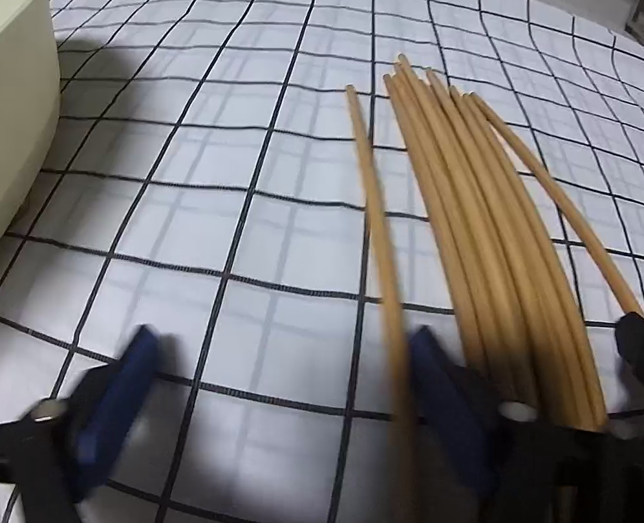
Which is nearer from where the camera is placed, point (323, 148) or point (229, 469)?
point (229, 469)

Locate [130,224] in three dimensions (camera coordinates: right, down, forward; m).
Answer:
(-0.075, -0.014, 0.142)

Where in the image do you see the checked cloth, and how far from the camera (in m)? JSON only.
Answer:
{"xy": [220, 157], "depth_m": 0.164}

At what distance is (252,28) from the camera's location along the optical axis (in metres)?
0.230

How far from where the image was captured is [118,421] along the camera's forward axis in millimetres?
79

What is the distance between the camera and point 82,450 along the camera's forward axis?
0.061 m

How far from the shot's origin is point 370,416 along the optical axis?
113 mm

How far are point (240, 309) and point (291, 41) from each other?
0.180 meters

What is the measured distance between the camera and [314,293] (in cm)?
13.4

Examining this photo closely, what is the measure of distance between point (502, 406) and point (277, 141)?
141 millimetres

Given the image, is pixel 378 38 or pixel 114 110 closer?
pixel 114 110

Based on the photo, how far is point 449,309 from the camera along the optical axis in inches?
5.29

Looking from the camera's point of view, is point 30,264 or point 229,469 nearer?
point 229,469

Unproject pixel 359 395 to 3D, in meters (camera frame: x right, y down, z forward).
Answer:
(0.012, 0.041, 0.117)

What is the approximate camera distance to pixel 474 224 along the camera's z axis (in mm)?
150

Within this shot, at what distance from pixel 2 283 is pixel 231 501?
4.77 inches

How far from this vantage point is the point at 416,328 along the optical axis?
5.10 inches
